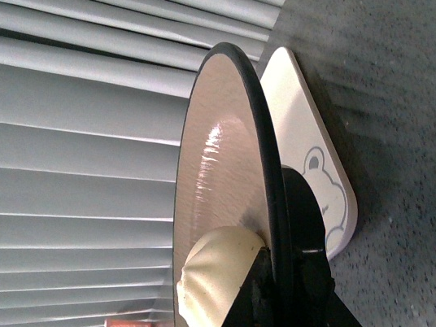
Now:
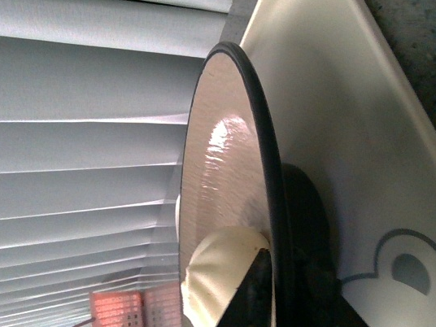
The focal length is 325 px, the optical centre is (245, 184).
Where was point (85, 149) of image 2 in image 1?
[149, 163]
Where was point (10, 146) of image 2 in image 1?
[103, 155]
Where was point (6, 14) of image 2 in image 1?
[142, 73]
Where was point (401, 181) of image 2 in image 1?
[318, 127]
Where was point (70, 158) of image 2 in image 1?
[138, 168]
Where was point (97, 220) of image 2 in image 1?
[136, 233]
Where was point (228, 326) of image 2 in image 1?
on the gripper
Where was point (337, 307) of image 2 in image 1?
on the gripper
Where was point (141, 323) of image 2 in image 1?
out of view
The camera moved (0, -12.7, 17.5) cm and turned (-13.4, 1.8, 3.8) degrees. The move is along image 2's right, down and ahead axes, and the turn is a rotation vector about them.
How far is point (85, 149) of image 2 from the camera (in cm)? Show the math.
Same point in image 1: (149, 163)
Lens distortion: small
With the camera's turn undone = (149, 163) rotated by (13.4, -1.8, -3.8) degrees = (130, 91)
Parallax in y = 91 − 149 = -58 px
Pixels from centre = 91 − 184 = -93 px
Depth = (focal length × move down − pixels from centre × move ahead) / parallax = (325 × (-12.7) − (-93) × 17.5) / (-58) = (-4127.5 − (-1627.5)) / (-58) = -2500 / (-58) = 43.1 cm
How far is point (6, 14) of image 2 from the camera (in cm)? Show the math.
Same point in image 1: (142, 73)
Lens distortion: small
With the camera's turn undone = (142, 73) rotated by (13.4, -1.8, -3.8) degrees = (107, -14)
Parallax in x = 107 − 6 = 101 px
Pixels from centre = 107 − 245 = -138 px
Depth = (focal length × move right − pixels from centre × move ahead) / parallax = (325 × 0 − (-138) × 17.5) / 101 = (0 − (-2415)) / 101 = 2415 / 101 = 23.9 cm
